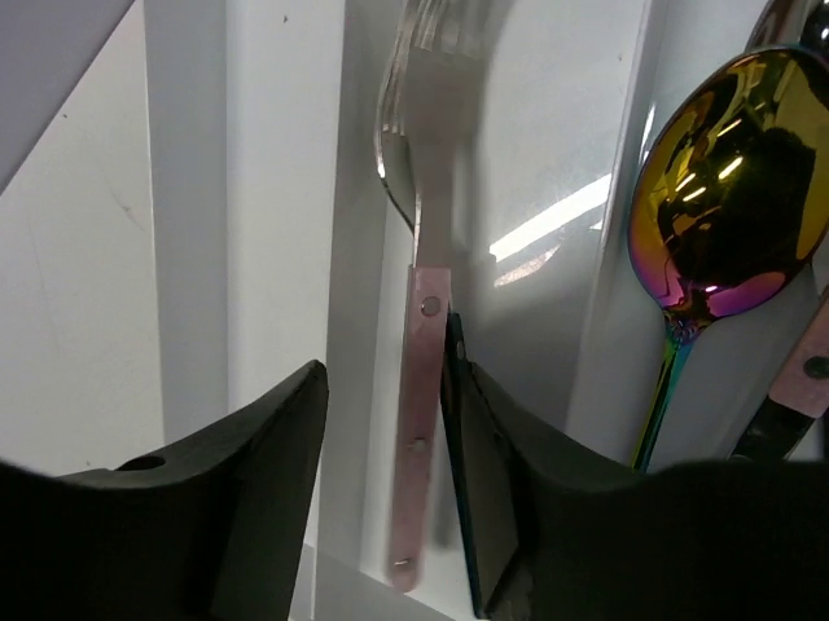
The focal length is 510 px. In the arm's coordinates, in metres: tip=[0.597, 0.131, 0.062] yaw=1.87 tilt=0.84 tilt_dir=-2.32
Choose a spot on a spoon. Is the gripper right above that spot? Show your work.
Spoon: at (729, 216)
Spot straight below the gripper: (414, 364)
Offset right in the image ≈ 0.081 m
Offset up in the image ≈ 0.045 m
Image right, in the arm's axes = (cos(yaw), sin(yaw)) = (cos(1.87), sin(1.87)) = (-0.295, 0.956)
Image up, in the arm's axes = (-sin(yaw), cos(yaw)) = (-0.956, -0.295)
Move = offset right × image right + offset up × image up = 0.081 × (-0.295, 0.956) + 0.045 × (-0.956, -0.295) = (-0.067, 0.064) m
Goal = tip + move = (0.597, 0.131) + (-0.067, 0.064) = (0.530, 0.195) m
Length of the move = √((-0.067)² + 0.064²) = 0.093 m
Lined up (within 0.02 m)? 0.093 ≥ 0.02, so no
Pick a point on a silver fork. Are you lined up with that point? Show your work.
Silver fork: at (442, 71)
Spot straight below the gripper: (414, 364)
Offset right in the image ≈ 0.005 m
Offset up in the image ≈ 0.087 m
Image right, in the arm's axes = (cos(yaw), sin(yaw)) = (cos(1.87), sin(1.87)) = (-0.295, 0.956)
Image up, in the arm's axes = (-sin(yaw), cos(yaw)) = (-0.956, -0.295)
Move = offset right × image right + offset up × image up = 0.005 × (-0.295, 0.956) + 0.087 × (-0.956, -0.295) = (-0.085, -0.021) m
Goal = tip + move = (0.597, 0.131) + (-0.085, -0.021) = (0.512, 0.110) m
Length of the move = √((-0.085)² + (-0.021)²) = 0.088 m
Lined up (within 0.02 m)? 0.088 ≥ 0.02, so no
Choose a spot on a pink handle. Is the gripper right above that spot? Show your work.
Pink handle: at (428, 307)
Spot straight below the gripper: (414, 364)
Offset right in the image ≈ 0.003 m
Offset up in the image ≈ 0.018 m
Image right, in the arm's axes = (cos(yaw), sin(yaw)) = (cos(1.87), sin(1.87)) = (-0.295, 0.956)
Image up, in the arm's axes = (-sin(yaw), cos(yaw)) = (-0.956, -0.295)
Move = offset right × image right + offset up × image up = 0.003 × (-0.295, 0.956) + 0.018 × (-0.956, -0.295) = (-0.018, -0.002) m
Goal = tip + move = (0.597, 0.131) + (-0.018, -0.002) = (0.579, 0.129) m
Length of the move = √((-0.018)² + (-0.002)²) = 0.018 m
Lined up (within 0.02 m)? 0.018 < 0.02, so yes
